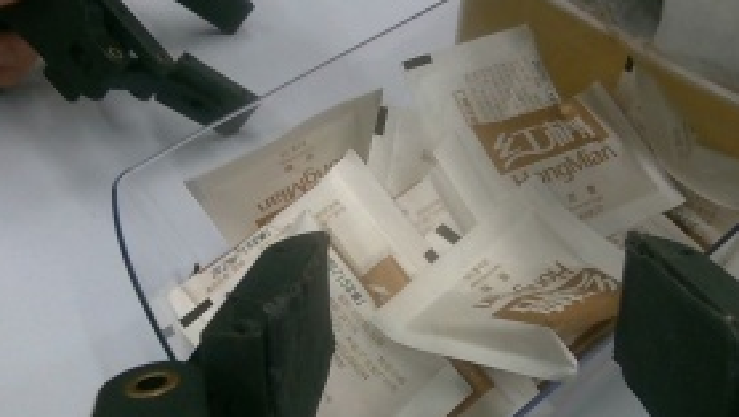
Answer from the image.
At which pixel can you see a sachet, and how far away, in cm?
[511, 293], 14.4 centimeters

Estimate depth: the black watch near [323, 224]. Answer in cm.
I don't see a black watch.

